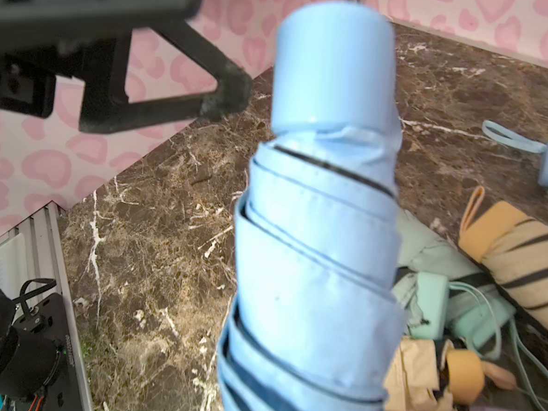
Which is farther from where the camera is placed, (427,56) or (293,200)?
(427,56)

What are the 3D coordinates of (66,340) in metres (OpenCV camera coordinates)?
(-0.266, 0.162, 0.401)

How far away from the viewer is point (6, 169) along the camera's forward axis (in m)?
0.54

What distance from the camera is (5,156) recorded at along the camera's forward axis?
0.54 m

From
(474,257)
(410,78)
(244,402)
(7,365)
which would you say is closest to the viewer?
(244,402)

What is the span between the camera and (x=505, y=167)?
14.29 inches

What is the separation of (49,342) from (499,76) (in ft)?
2.25

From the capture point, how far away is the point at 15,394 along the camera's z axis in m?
0.34

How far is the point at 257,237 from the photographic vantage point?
0.06 metres

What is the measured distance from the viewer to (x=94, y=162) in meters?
0.61

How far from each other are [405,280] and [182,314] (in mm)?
263

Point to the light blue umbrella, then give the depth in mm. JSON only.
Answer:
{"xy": [316, 262], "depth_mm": 59}

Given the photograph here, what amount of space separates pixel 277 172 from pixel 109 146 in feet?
2.08

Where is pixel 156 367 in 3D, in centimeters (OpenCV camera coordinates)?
(-13.3, 17.3, 34.9)

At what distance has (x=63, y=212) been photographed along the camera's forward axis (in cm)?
61.8

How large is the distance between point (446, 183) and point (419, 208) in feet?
0.16

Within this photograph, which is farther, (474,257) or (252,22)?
(252,22)

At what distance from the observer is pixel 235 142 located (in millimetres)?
545
